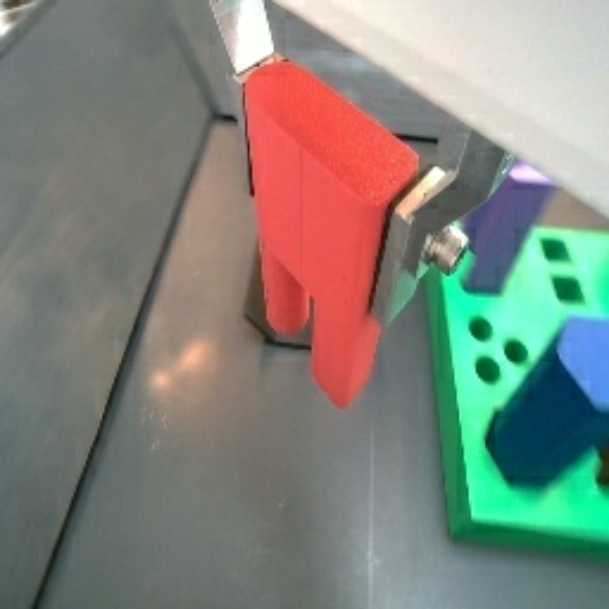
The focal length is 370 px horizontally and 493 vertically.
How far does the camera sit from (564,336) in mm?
210

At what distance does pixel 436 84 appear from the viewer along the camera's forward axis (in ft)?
0.234

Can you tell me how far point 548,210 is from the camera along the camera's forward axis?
0.474 m

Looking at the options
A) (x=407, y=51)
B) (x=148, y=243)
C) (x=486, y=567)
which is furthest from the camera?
(x=148, y=243)

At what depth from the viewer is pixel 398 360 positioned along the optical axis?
0.377 m

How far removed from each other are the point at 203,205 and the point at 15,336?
23.9cm

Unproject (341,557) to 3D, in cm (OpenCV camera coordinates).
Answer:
(3.5, 15.0, 29.6)

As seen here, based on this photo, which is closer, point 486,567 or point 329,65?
point 486,567

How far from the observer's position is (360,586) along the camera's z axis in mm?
287

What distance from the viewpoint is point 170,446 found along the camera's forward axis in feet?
1.111

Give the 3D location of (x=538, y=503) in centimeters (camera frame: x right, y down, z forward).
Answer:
(17.3, 10.6, 26.5)

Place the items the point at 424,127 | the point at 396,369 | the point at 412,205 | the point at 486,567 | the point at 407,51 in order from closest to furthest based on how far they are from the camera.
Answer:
1. the point at 407,51
2. the point at 412,205
3. the point at 486,567
4. the point at 396,369
5. the point at 424,127

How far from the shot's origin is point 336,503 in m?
0.315

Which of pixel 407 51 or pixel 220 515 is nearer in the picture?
pixel 407 51

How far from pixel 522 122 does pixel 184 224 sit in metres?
0.447

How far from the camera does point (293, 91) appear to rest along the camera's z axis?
0.425 feet

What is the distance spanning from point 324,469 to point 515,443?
0.493 feet

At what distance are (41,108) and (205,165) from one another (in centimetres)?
19.7

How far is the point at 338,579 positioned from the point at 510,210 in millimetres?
255

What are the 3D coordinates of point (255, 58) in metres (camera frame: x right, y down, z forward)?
(-0.016, -0.071, 0.140)

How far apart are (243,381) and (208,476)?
75 mm

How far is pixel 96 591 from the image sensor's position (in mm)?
286

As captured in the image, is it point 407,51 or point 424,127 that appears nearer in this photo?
point 407,51
